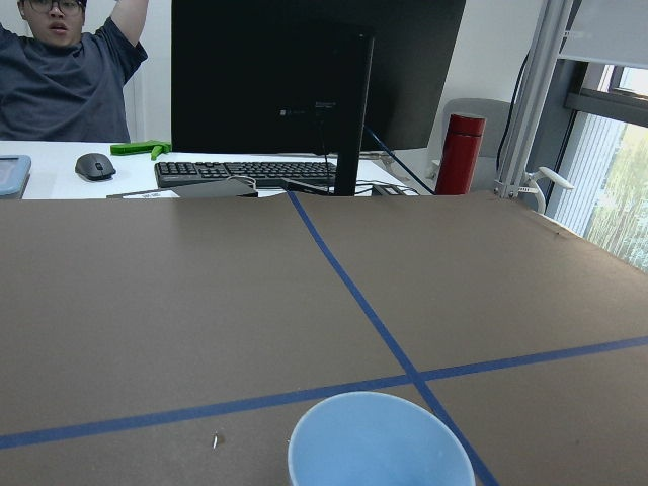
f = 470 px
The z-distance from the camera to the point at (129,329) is 390 millimetres.
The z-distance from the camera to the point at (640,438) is 345 millimetres.
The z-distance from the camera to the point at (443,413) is 346 millimetres.
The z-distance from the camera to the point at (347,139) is 780 millimetres.
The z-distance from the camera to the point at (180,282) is 466 millimetres.
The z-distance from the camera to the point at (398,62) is 849 millimetres.
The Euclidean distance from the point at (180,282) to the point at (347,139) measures 420 millimetres.
